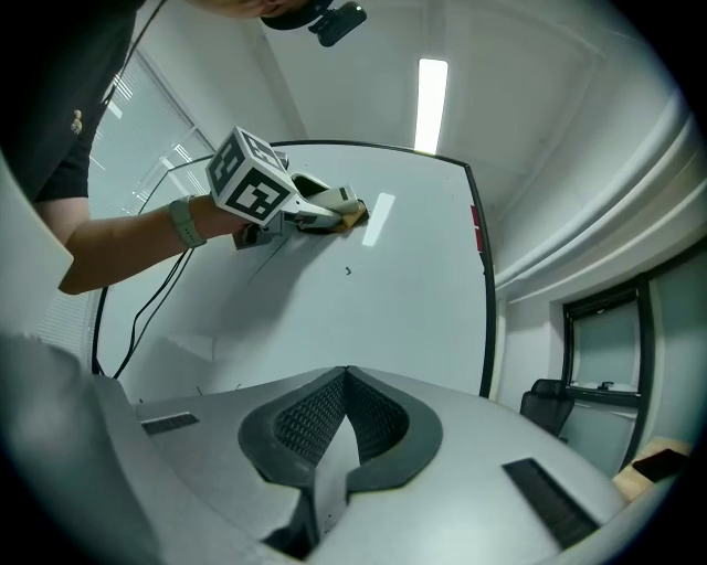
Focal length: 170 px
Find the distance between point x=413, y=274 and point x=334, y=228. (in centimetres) ~15.0 cm
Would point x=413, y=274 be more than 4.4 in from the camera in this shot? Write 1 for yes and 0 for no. 1
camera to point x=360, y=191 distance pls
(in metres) Maybe 0.306 m.
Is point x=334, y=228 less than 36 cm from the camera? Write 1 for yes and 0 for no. 1
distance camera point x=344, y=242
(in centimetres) The depth is 27.0 cm.
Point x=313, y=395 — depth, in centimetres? Point x=313, y=395 sits about 7.4 cm away.
